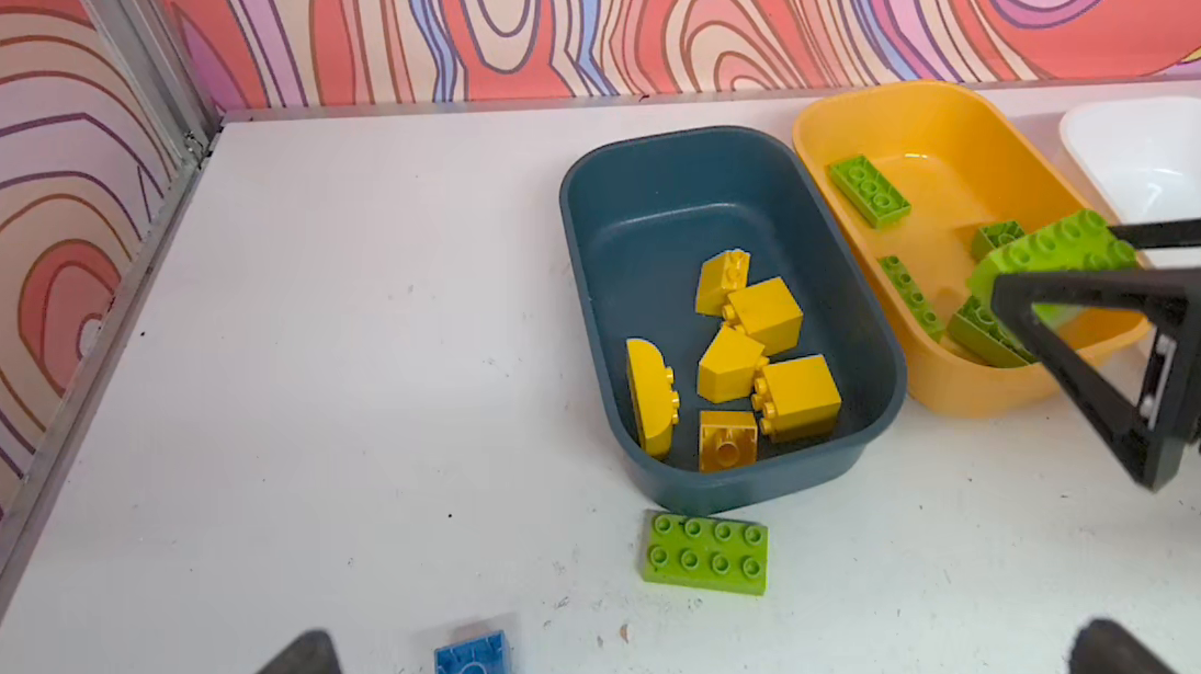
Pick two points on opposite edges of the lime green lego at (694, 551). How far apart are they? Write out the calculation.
Actual size ~ 6.3 cm
Edge pixels: (646, 545), (767, 561)
Apparent size = sqrt((767 - 646)**2 + (561 - 545)**2) = 122 px
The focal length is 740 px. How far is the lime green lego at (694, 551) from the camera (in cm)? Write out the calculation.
Distance = focal length * actual size / apparent size = 740 * 6.3 / 122 = 38.2 cm
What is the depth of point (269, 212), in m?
0.547
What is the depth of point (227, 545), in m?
0.390
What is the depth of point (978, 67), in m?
0.711
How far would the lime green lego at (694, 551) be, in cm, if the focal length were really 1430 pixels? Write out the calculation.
Distance = focal length * actual size / apparent size = 1430 * 6.3 / 122 = 73.8 cm
